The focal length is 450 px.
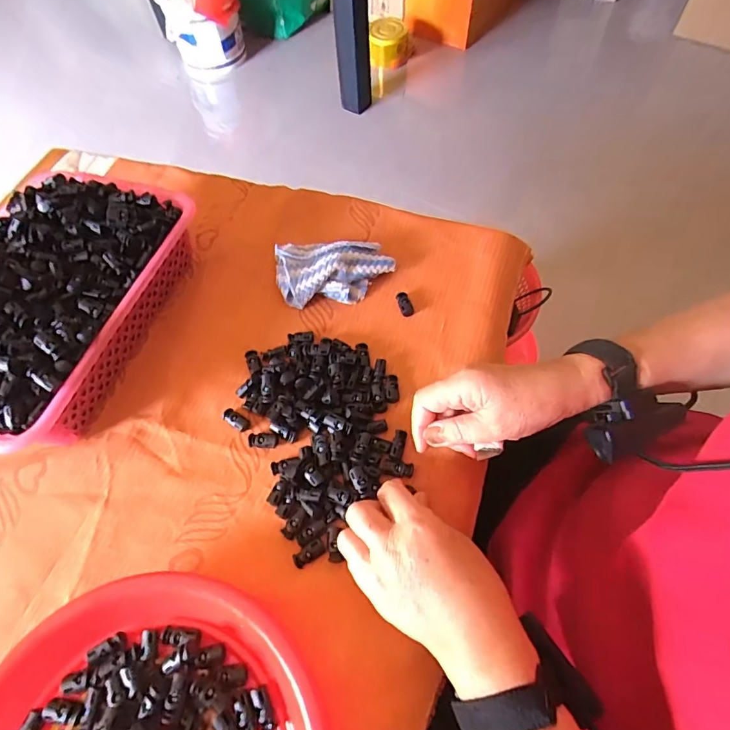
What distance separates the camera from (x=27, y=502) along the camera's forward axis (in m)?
0.414

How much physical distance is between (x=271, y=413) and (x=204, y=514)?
106 millimetres

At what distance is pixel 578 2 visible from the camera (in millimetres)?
1800

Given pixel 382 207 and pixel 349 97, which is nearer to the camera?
pixel 382 207

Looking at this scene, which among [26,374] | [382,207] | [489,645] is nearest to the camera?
[489,645]

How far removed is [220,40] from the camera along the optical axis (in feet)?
4.909

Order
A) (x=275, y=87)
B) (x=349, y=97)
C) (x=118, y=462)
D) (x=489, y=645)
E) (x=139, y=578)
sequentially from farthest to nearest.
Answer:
(x=275, y=87) → (x=349, y=97) → (x=118, y=462) → (x=139, y=578) → (x=489, y=645)

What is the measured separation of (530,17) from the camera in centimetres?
175.7

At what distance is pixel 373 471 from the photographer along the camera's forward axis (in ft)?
1.311

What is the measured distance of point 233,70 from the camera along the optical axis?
161.4 cm

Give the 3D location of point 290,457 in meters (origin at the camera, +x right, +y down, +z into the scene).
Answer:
(-0.069, 0.085, 0.417)

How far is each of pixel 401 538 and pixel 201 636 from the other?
6.72 inches

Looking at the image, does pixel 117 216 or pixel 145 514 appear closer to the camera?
pixel 145 514

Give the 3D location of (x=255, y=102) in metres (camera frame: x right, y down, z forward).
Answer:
(-0.420, -1.009, 1.737)

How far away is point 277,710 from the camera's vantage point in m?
0.314

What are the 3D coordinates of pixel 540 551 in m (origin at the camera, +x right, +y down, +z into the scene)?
(0.157, 0.167, 0.407)

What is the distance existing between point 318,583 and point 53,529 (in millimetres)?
247

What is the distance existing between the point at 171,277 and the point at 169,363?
0.101 metres

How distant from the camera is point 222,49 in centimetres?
153.2

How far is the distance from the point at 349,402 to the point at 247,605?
18.9cm

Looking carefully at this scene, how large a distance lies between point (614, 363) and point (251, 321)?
0.352 metres

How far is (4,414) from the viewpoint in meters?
0.369
